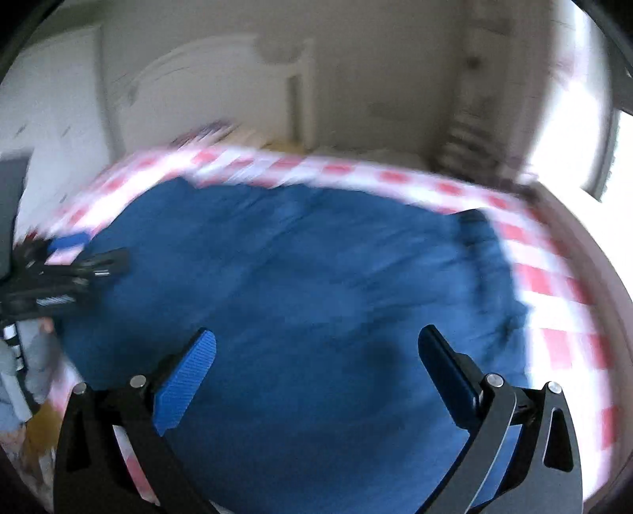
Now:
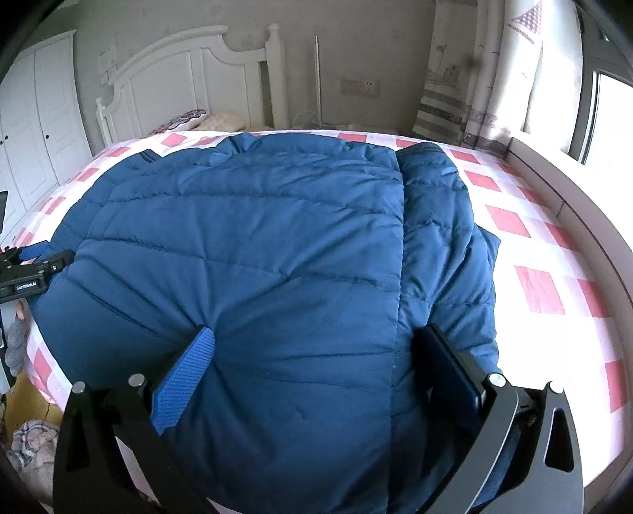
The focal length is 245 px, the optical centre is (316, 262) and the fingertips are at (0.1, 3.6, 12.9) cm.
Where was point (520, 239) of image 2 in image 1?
[543, 299]
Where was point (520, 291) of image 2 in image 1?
[542, 352]
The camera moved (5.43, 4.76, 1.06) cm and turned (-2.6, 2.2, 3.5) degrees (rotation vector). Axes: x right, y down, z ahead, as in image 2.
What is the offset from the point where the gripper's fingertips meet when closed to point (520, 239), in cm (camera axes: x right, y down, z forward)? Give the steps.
Same point in image 1: (543, 299)
Lens distortion: too large to triangulate
Depth by eye ≈ 21.0 cm
Right of the camera ≈ 23.6 cm
Down from the camera ≈ -2.7 cm
From the fingertips = (right, down, depth) - fingertips = (23.6, -2.7, 21.0) - (0.1, 3.6, 12.9) = (23.5, -6.3, 8.1) cm
Between the fingers? no
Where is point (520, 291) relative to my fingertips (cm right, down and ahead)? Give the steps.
Same point in image 1: (542, 352)
Lens distortion: too large to triangulate
Depth by eye ≈ 16.4 cm
Right of the camera ≈ 18.5 cm
Down from the camera ≈ 2.6 cm
From the fingertips = (right, down, depth) - fingertips = (18.5, 2.6, 16.4) - (0.1, 3.6, 12.9) = (18.4, -1.0, 3.5) cm
Between the fingers? no
